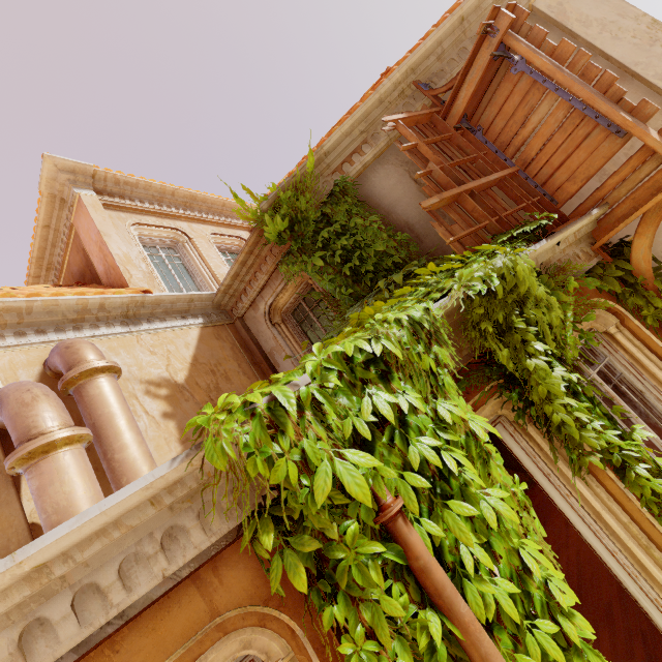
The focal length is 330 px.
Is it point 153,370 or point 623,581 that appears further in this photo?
point 153,370

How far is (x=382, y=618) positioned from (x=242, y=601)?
93 cm

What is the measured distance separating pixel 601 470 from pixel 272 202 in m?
6.06

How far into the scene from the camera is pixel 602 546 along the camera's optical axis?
3203 millimetres

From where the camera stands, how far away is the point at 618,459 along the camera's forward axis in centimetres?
312

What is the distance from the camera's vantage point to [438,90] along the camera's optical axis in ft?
18.0

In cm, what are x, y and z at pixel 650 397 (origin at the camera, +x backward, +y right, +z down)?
(-428, 412, 86)

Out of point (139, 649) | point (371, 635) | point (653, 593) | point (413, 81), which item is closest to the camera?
point (371, 635)

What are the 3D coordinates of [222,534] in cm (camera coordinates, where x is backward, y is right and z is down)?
(-215, -70, 132)

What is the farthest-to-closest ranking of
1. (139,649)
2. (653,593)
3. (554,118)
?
(554,118), (653,593), (139,649)

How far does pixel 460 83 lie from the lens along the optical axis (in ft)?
16.6

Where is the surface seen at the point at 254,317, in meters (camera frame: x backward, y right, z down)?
(-7.77, -1.79, -0.33)

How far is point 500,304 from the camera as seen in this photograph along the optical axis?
3186 millimetres

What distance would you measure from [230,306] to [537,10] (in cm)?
787

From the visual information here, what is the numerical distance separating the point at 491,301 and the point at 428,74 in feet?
16.3

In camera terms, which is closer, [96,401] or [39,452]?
[39,452]

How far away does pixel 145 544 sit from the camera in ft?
6.60

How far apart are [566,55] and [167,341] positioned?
7.63 meters

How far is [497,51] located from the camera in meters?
4.76

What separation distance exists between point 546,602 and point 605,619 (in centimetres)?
395

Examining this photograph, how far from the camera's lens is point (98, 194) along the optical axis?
790 cm

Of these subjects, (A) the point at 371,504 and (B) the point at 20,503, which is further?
(B) the point at 20,503

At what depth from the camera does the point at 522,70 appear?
15.2ft
